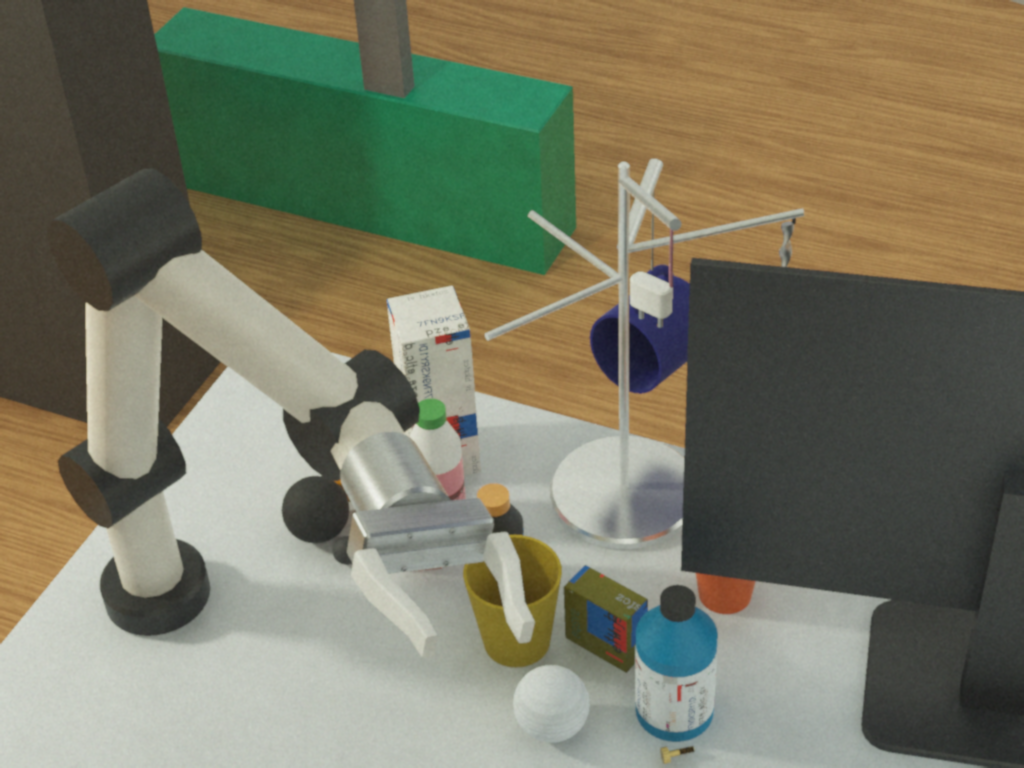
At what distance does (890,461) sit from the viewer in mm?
1403

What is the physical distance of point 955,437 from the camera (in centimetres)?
137.1

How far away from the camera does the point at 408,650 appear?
64.25 inches

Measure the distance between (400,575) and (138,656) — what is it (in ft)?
0.85

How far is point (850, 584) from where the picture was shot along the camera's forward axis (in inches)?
59.44

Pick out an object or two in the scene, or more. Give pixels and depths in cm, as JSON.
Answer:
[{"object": "plug", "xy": [651, 296], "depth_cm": 142.3}, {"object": "ball", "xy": [315, 509], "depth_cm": 169.1}]

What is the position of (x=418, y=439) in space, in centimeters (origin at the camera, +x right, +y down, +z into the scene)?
(-8.8, 5.2, 165.9)

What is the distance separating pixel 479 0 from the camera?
433.4 centimetres

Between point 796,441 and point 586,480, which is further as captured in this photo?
point 586,480

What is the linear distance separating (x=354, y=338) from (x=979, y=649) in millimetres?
2071

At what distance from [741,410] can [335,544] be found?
0.48 metres

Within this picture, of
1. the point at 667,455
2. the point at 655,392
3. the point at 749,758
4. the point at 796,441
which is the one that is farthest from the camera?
the point at 655,392

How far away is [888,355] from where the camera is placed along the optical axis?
1330 millimetres

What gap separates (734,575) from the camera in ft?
5.03

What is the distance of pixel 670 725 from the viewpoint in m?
1.53

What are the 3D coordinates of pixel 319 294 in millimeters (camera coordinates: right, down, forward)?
(-386, -179, 3517)

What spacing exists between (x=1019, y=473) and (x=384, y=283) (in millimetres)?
2269

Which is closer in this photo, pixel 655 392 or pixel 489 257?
pixel 655 392
